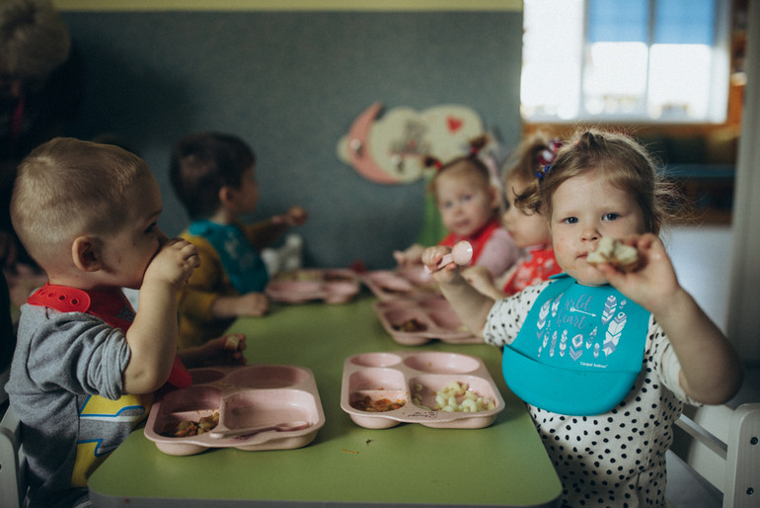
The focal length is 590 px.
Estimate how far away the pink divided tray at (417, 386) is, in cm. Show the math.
Edge pixels: (340, 394), (501, 394)
Physical span ≈ 27.5 cm
Span in the image = 501 − 340 = 161 px
Depth = focal length × physical span / span in the image = 590 × 27.5 / 161 = 100.8 cm
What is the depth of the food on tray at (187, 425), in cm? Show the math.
Edge pixels: (164, 429), (218, 421)
Physical span ≈ 8.1 cm
Span in the image = √((218 − 164)² + (429 − 421)²) = 55 px
Depth = focal length × physical span / span in the image = 590 × 8.1 / 55 = 86.9 cm
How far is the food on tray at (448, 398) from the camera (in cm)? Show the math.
Edge pixels: (411, 396), (492, 398)
Physical span ≈ 13.2 cm
Span in the image = √((492 − 411)² + (398 − 396)²) = 81 px
Depth = focal length × physical span / span in the image = 590 × 13.2 / 81 = 96.1 cm
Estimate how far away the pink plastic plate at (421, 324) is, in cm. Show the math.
Edge pixels: (375, 304), (480, 342)
Physical span ≈ 27.2 cm
Span in the image = √((480 − 375)² + (342 − 304)²) = 112 px
Depth = focal length × physical span / span in the image = 590 × 27.2 / 112 = 143.3 cm
